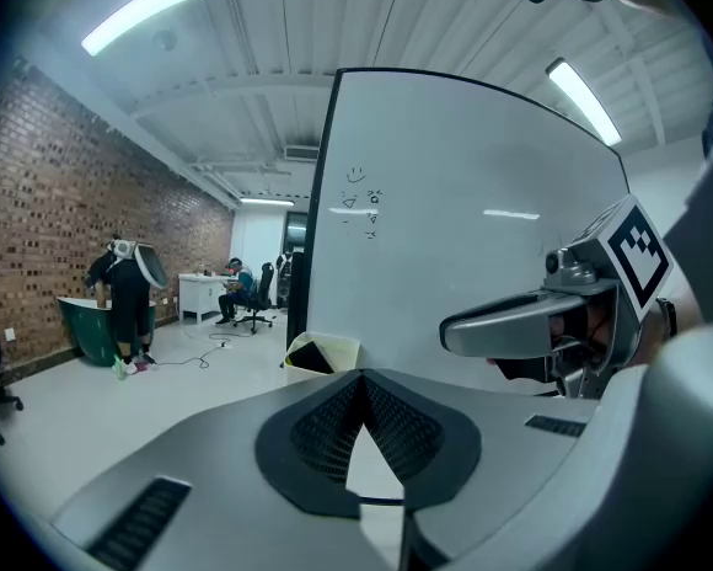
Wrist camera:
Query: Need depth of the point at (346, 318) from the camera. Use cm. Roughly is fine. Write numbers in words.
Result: Thirty-eight centimetres.
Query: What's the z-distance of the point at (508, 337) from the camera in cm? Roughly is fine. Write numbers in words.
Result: Nine centimetres.
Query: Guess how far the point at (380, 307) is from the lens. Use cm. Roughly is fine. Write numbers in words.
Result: Thirty-seven centimetres.
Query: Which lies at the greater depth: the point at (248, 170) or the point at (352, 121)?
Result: The point at (248, 170).
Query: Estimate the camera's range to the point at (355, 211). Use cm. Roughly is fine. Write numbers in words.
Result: Thirty-six centimetres.
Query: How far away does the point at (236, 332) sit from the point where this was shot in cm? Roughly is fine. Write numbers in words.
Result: Two hundred seventy-one centimetres.
